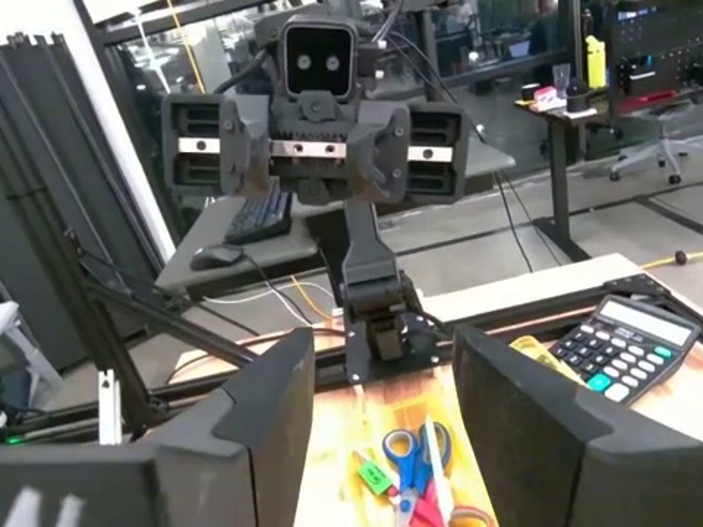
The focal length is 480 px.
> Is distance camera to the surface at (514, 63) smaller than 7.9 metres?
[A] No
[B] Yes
B
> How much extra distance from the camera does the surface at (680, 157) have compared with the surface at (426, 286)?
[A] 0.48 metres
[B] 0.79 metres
B
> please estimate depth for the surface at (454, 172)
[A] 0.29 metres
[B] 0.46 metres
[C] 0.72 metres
A
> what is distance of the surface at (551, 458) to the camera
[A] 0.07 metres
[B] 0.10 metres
A
